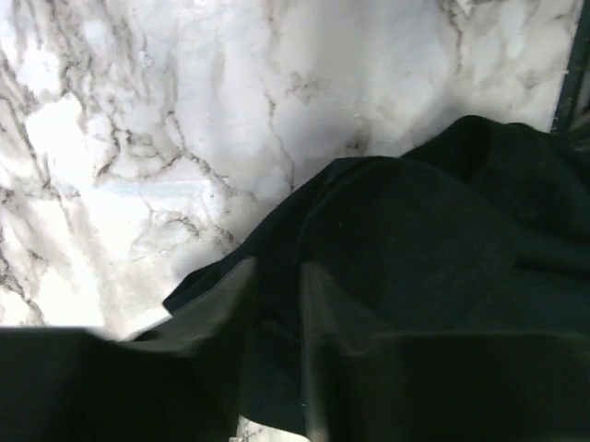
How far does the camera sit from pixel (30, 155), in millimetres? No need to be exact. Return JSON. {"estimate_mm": 174}
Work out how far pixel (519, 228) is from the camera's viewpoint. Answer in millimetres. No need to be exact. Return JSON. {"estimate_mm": 170}
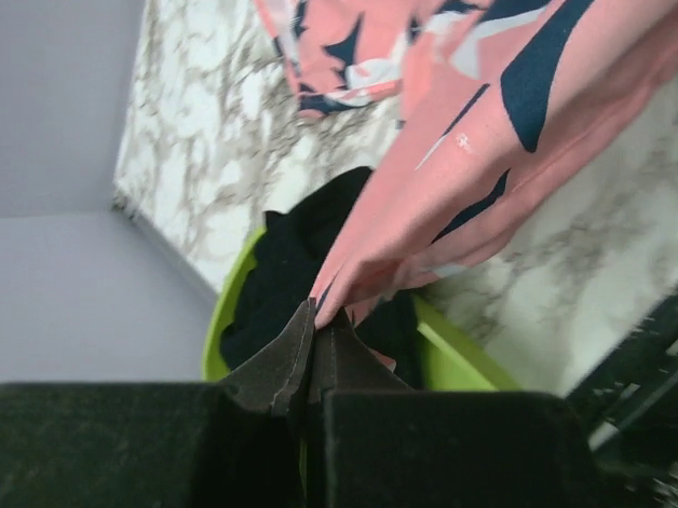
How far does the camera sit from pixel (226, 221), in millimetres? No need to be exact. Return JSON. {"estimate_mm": 570}
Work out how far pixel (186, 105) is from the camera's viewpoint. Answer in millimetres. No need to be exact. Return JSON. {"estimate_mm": 583}
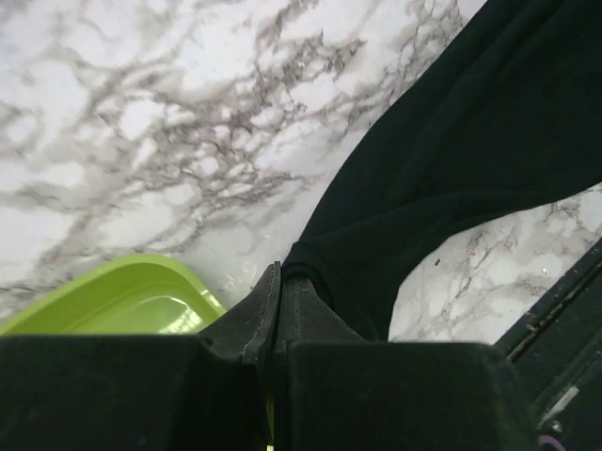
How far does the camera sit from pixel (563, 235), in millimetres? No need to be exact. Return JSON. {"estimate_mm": 444}
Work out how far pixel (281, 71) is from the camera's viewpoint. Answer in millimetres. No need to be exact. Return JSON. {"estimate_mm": 448}
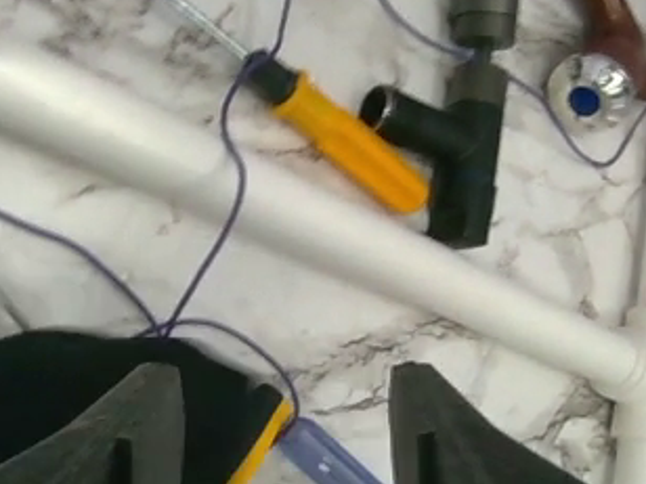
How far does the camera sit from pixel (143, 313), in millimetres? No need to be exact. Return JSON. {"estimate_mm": 262}
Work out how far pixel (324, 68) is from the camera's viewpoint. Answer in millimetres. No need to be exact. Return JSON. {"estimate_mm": 314}
